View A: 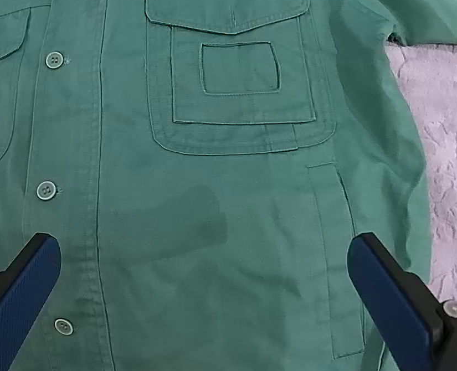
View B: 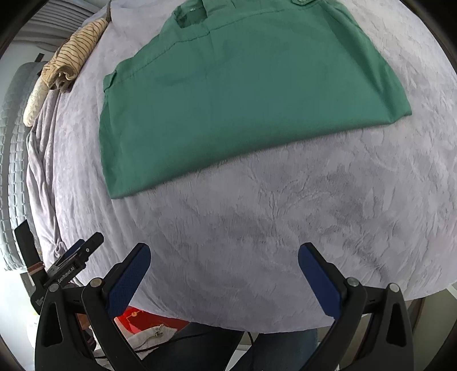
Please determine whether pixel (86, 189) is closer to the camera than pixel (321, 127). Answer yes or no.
no

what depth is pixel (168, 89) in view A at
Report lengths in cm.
around 21.8 cm

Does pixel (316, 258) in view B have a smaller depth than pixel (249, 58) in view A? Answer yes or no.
yes

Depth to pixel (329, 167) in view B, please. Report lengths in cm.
around 16.9 cm

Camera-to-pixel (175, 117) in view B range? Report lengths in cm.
around 22.4 cm

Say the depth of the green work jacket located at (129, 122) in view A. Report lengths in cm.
around 21.8 cm

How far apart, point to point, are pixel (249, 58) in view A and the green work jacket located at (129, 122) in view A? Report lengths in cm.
around 9.1 cm

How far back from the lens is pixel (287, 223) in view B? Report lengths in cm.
around 19.0 cm

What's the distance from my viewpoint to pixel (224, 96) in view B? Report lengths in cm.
around 19.6 cm

